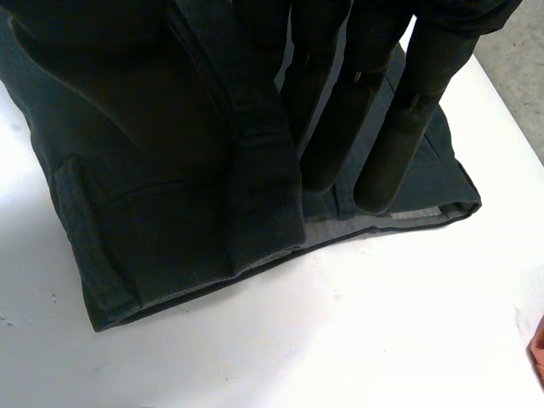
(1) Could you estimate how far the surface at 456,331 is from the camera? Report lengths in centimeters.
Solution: 25.3 centimeters
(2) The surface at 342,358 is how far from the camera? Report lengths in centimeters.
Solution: 18.9 centimeters
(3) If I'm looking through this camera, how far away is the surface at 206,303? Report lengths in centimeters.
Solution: 16.0 centimeters
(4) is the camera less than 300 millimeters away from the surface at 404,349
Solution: Yes
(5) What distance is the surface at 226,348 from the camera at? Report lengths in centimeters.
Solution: 15.7 centimeters
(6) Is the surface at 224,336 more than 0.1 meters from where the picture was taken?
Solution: Yes
